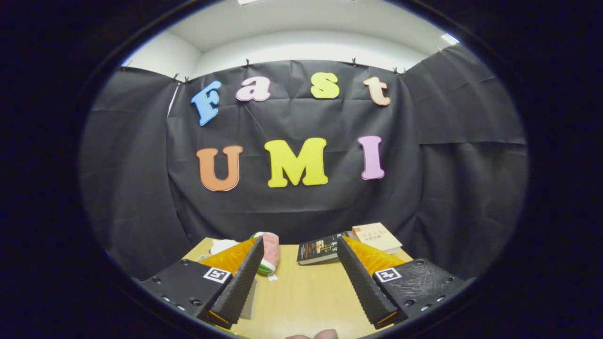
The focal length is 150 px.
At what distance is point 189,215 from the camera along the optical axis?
795 millimetres

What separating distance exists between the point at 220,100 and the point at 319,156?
82.1 centimetres

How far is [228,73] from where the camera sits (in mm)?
786

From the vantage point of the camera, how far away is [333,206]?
2.905 feet

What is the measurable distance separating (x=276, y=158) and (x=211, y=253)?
2.271 feet

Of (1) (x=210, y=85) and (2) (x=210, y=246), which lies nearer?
(2) (x=210, y=246)

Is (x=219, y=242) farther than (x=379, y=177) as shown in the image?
No

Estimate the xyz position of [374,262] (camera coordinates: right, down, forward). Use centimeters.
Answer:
(5.1, 7.7, 8.4)

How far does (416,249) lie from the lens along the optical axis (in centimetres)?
79.2

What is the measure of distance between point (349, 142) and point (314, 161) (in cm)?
26.2

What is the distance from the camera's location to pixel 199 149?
2.712ft

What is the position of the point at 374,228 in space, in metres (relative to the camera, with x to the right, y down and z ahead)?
(0.350, 0.328, 0.665)

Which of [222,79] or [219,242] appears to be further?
[222,79]

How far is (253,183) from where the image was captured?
87.0 cm

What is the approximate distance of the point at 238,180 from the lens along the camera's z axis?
85.9 centimetres

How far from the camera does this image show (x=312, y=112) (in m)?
0.871

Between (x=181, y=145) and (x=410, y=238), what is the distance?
6.305 feet

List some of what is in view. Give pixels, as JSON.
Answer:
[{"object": "light wooden table", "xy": [305, 296]}]
